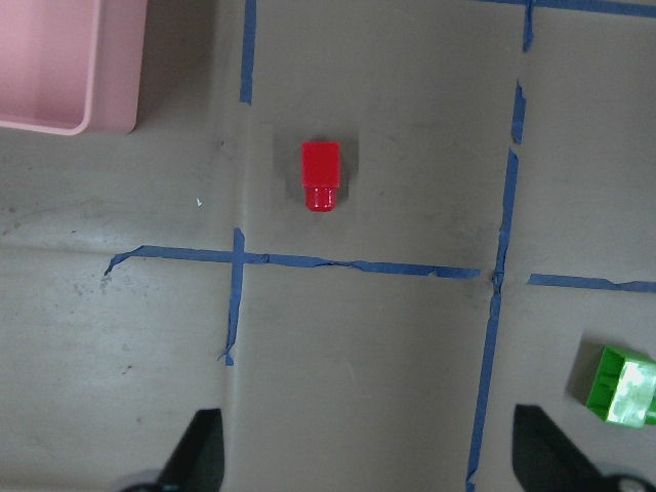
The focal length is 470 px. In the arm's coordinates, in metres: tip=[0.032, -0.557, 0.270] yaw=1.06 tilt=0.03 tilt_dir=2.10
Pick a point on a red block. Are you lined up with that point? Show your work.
Red block: pixel (322, 163)
Spot straight below the gripper: (340, 288)
Offset right in the picture ≈ -0.014 m
Offset up in the picture ≈ 0.111 m
Picture right, in the arm's axes = (cos(yaw), sin(yaw)) = (cos(1.06), sin(1.06)) = (0.489, 0.872)
Picture up, in the arm's axes = (-sin(yaw), cos(yaw)) = (-0.872, 0.489)
Move = offset right × picture right + offset up × picture up = -0.014 × (0.489, 0.872) + 0.111 × (-0.872, 0.489) = (-0.104, 0.042) m
New position = tip + move = (0.032, -0.557) + (-0.104, 0.042) = (-0.072, -0.515) m
Length of the move = √((-0.104)² + 0.042²) = 0.112 m
Lined up (within 0.02 m)? 0.112 ≥ 0.02, so no
